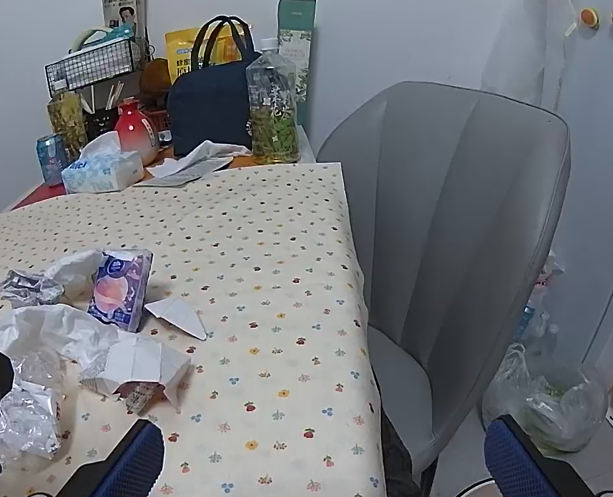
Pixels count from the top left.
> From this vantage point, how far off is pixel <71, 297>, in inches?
14.2 in.
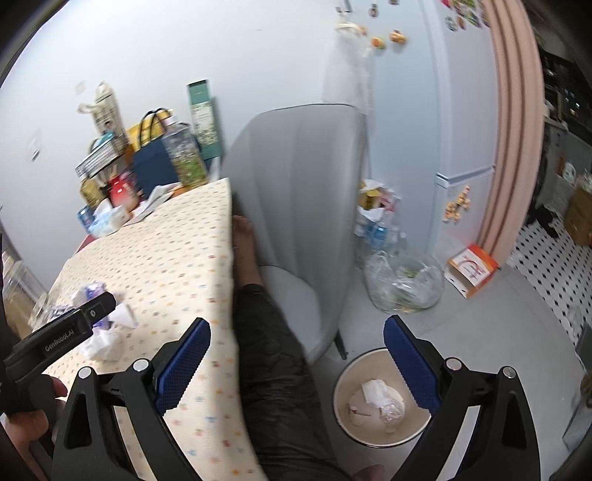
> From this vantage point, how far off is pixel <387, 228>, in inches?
37.9 in.
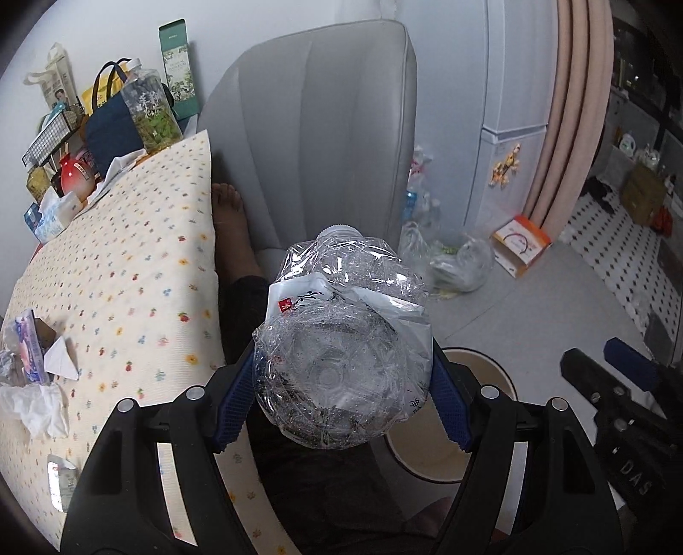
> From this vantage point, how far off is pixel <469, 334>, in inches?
33.3 in.
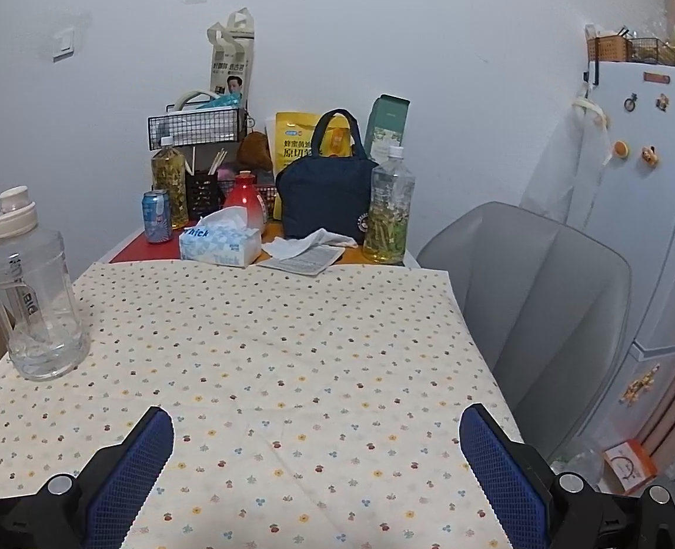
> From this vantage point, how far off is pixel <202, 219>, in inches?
25.5 in.
